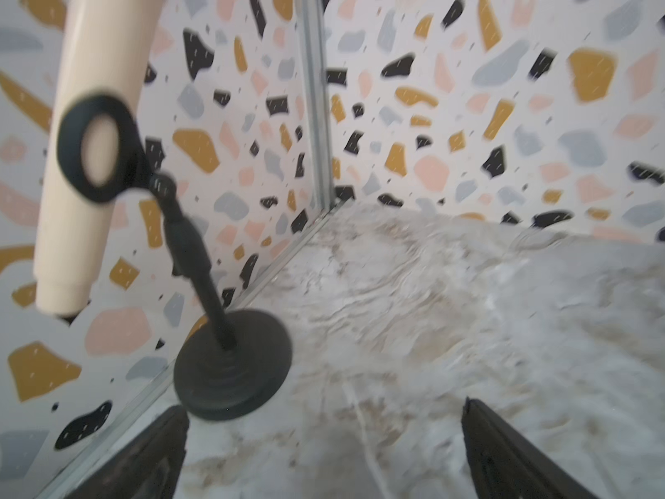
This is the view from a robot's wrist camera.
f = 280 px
In terms of distance to the camera, which is greater: point [338, 236] or point [644, 447]?

Point [338, 236].

If I'm looking through this camera, how far away is point [192, 266], in inches?

Roughly 8.0 in.

how far is point [497, 222] from point [338, 236] in real life
(Unit: inches)

Roughly 10.6 in.

Please estimate how far point [30, 100] lies from point [192, 266]. (Unit: inches)

Roughly 6.4 in.

So how far away from us is point [30, 100] in this picture, in inches?

Roughly 7.9 in.

Work out how far point [455, 80] is from the camera's viewpoint. (Unit: inches)

Roughly 16.2 in.

Which one is farther, camera-wise: point [497, 222] or point [276, 303]?

Point [497, 222].

How far are point [455, 80] and point [644, 447] from each other, in inches?

Roughly 16.4 in.

